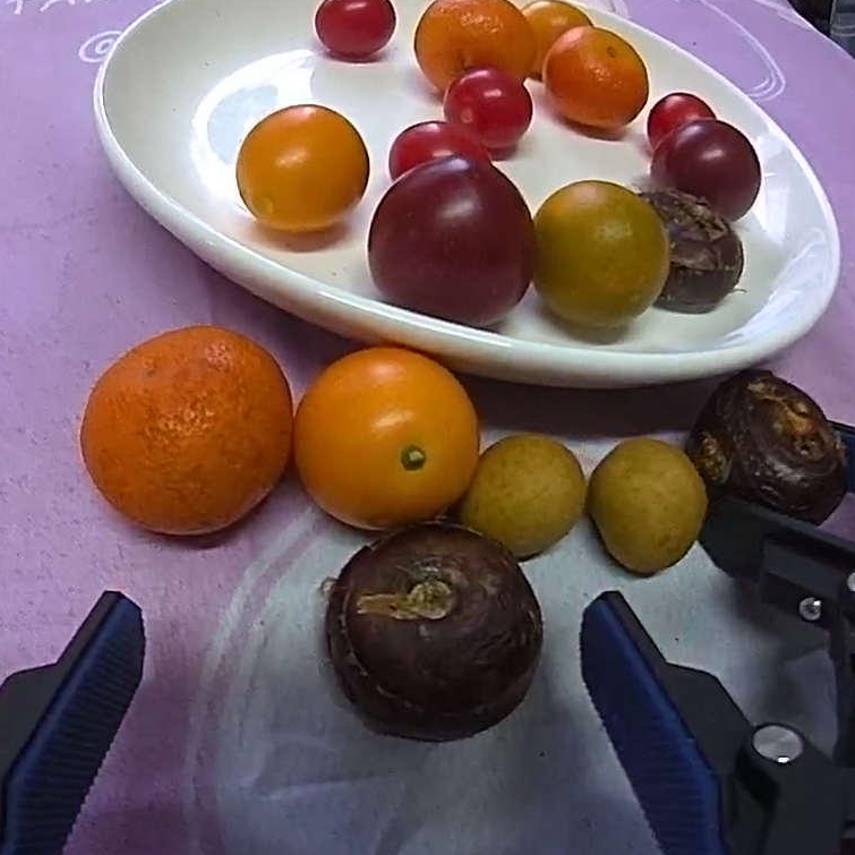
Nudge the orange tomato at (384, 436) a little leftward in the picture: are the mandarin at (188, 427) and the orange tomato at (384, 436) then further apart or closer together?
Closer together.
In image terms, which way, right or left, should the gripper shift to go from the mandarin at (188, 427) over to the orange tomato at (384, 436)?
Right.
